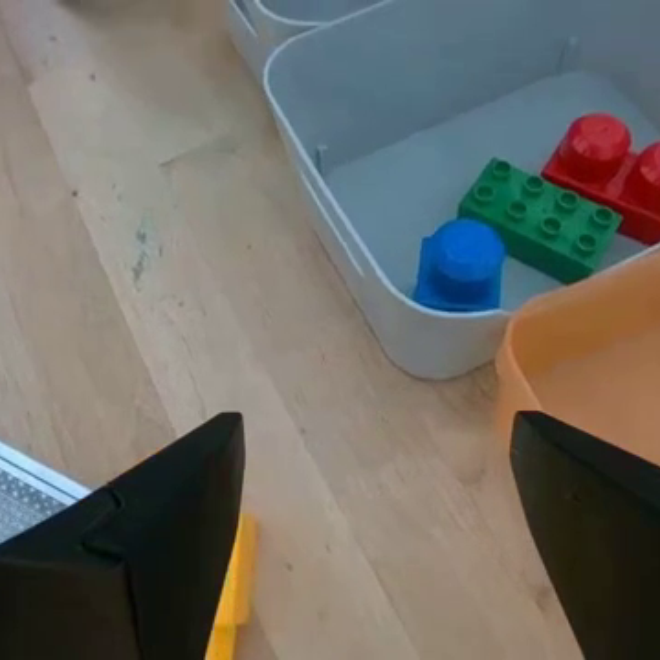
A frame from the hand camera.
**In OpenGL-style texture coordinates with v = 0 at the bottom of the image, which has the greater v, the blue brick at (x=466, y=266) or the red brick at (x=631, y=165)?**
The red brick.

**Rotating the picture 90 degrees counterclockwise, which would sit farther right, the red brick at (x=631, y=165) or the blue brick at (x=466, y=266)?**
The blue brick.

**If this photo were rotated 180 degrees, would the blue brick at (x=466, y=266) end up to the right or left of the red brick at (x=631, y=165)?**
Right.

**To crop the blue brick at (x=466, y=266) out of this picture while leaving the red brick at (x=631, y=165) in, which edge, left or right, should the crop come from?**
Left.

